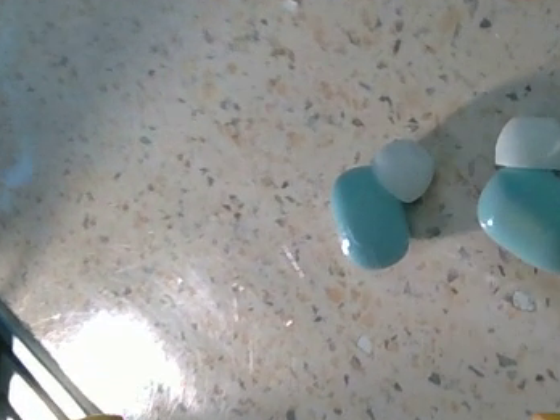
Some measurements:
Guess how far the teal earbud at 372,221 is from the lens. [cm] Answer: 12.3
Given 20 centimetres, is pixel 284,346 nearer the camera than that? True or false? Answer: true
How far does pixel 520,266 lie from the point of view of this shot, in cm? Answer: 11.8
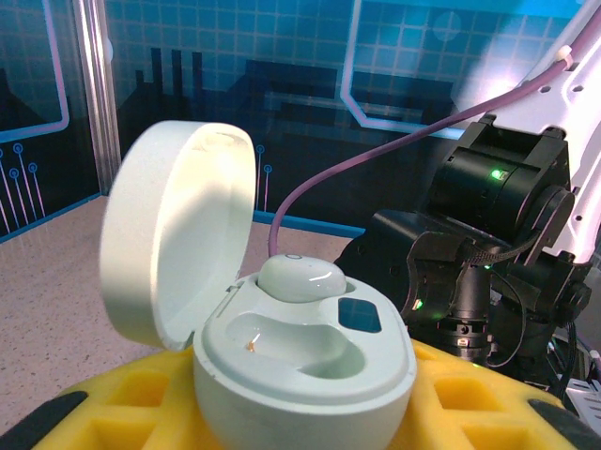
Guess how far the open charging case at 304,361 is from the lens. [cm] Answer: 6.4
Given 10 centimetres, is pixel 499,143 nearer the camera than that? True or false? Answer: false
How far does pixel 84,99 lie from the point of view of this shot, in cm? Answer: 73.6
